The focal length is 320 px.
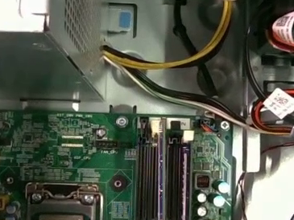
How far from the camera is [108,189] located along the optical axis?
220mm

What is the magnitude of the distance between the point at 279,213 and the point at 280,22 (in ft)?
0.466

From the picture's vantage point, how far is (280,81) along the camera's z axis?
0.775 feet

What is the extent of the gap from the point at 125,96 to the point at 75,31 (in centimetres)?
11.5

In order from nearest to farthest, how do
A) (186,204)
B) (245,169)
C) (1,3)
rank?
(1,3) < (186,204) < (245,169)

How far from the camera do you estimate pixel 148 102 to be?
0.236 meters

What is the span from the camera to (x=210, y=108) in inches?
8.71

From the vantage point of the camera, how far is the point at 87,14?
151 millimetres

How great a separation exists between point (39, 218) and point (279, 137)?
0.601 feet

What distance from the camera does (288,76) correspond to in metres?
0.237

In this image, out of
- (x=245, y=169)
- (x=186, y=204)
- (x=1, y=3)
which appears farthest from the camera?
(x=245, y=169)

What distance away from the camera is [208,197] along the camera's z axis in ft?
0.707

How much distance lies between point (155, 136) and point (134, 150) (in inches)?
0.72

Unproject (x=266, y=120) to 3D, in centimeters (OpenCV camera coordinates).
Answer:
(7.6, 0.7, 20.3)

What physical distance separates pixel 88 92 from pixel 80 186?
0.232 feet

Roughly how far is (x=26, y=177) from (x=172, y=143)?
0.339ft

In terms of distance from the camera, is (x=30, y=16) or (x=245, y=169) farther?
(x=245, y=169)

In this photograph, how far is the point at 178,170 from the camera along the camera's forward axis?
21.4cm

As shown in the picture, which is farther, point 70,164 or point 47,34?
point 70,164

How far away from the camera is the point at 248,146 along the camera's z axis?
0.231 meters

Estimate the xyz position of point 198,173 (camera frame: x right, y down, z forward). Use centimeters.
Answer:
(3.5, 4.4, 21.7)

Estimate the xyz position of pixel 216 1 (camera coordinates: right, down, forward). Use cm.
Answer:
(5.3, -8.3, 24.7)

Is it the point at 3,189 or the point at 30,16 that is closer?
the point at 30,16
